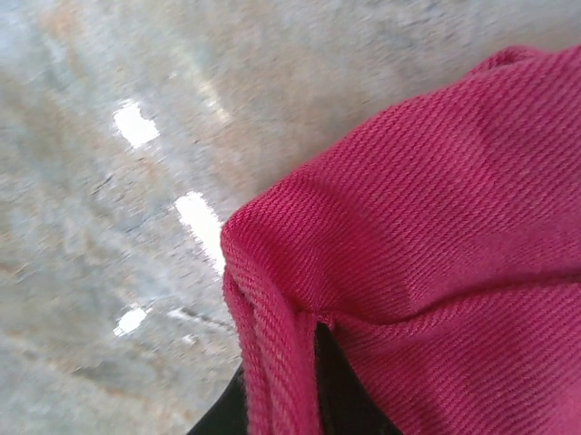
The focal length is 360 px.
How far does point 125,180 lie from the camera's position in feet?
0.308

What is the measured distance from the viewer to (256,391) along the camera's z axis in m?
0.061

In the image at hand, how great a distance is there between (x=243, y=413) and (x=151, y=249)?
0.060m

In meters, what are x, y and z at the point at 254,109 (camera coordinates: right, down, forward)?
(-0.008, -0.026, 0.083)

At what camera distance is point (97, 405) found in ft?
0.413

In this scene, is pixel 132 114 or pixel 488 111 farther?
pixel 132 114

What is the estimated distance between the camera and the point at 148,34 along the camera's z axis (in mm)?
80

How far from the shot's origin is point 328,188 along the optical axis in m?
0.076

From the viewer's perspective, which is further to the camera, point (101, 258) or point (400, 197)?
point (101, 258)

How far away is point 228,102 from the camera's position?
84 mm

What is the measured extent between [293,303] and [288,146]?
0.124 feet

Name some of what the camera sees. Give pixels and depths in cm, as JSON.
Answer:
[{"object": "pants", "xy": [436, 227], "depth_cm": 7.3}]

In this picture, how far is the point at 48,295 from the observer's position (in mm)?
111

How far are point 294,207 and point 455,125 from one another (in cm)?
3.6

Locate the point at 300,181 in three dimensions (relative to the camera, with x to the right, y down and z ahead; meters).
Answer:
(0.002, -0.009, 0.078)

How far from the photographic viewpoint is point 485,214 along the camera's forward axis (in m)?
0.071

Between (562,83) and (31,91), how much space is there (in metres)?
0.116
